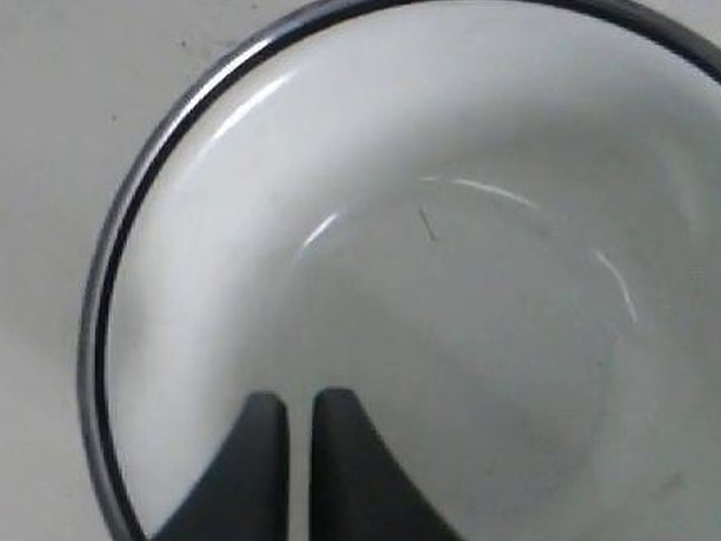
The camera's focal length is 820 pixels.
- In three-dimensional space, how far apart are the white bowl seen at (489, 283) and the surface at (70, 151)? Answer in cm.
- Close to 12.9 centimeters.
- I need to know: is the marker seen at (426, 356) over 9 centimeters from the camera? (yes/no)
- The camera can't see the marker from here.
- Tell which is farther away: the surface at (282, 10) or the surface at (383, 540).
- I'd go with the surface at (282, 10).
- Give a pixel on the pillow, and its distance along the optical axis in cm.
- This photo doesn't show any pillow.
